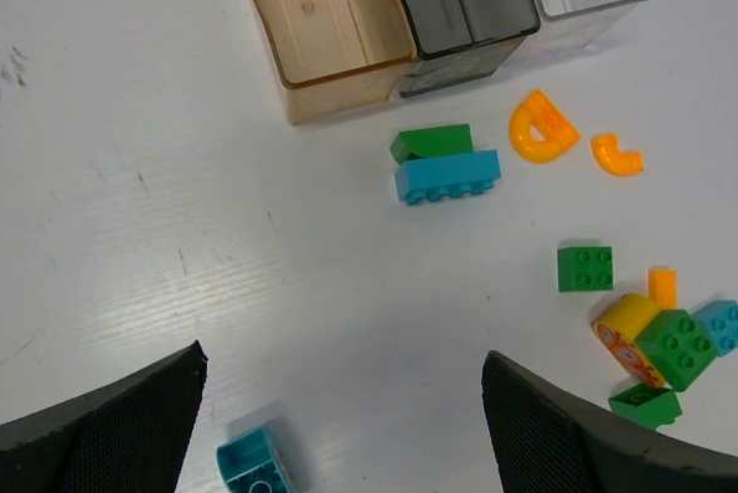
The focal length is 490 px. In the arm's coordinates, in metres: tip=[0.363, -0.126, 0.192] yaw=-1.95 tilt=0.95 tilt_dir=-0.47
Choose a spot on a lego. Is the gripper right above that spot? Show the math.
Lego: at (721, 317)
Spot straight below the gripper: (317, 344)
Error right in the image: about 0.295 m
Error up in the image: about 0.023 m
Image right, in the arm's axes = (cos(yaw), sin(yaw)) = (cos(-1.95), sin(-1.95)) = (-0.370, -0.929)
Image up, in the arm's axes = (-sin(yaw), cos(yaw)) = (0.929, -0.370)
Move = error right * image right + error up * image up = 0.295 * (-0.370, -0.929) + 0.023 * (0.929, -0.370) = (-0.088, -0.283) m
Goal = tip + move = (0.363, -0.126) + (-0.088, -0.283) = (0.275, -0.409) m
Distance to move = sqrt((-0.088)^2 + (-0.283)^2) = 0.296 m
Lined up (within 0.02 m)? 0.296 >= 0.02, so no
